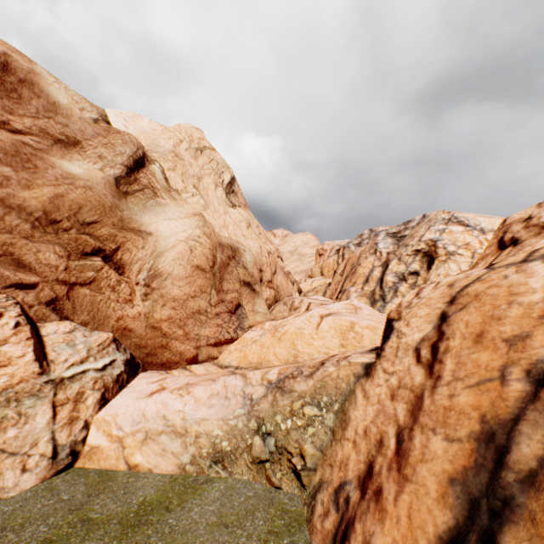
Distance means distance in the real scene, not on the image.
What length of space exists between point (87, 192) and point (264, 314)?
10091mm

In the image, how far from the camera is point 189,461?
24.9 feet

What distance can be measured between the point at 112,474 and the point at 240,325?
24.2 ft

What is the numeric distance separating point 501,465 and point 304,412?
16.2 ft

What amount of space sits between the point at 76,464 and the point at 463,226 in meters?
26.4

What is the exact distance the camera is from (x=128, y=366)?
10.3 metres

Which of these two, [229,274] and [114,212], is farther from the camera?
[229,274]

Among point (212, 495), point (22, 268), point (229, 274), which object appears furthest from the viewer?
point (229, 274)

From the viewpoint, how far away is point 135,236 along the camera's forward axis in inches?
451

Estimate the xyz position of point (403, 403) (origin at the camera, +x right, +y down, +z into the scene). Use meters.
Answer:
(2.63, 2.63, 5.45)

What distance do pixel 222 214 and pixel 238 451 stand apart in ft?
47.7

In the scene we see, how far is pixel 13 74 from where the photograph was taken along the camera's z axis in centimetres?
1013

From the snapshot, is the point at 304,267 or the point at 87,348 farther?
the point at 304,267

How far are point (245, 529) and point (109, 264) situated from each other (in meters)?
9.16

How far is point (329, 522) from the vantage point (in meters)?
5.30

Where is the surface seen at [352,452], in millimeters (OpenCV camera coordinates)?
(1728, 3886, 5852)

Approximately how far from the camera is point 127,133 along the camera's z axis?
12180mm

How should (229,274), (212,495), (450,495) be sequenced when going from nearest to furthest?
(450,495), (212,495), (229,274)

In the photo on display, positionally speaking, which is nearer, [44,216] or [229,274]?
[44,216]

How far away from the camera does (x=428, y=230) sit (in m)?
23.2

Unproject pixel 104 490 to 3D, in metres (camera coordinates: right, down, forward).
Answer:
(-4.10, 5.34, 6.64)

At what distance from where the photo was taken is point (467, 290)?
581 centimetres

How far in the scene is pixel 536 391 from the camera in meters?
3.20
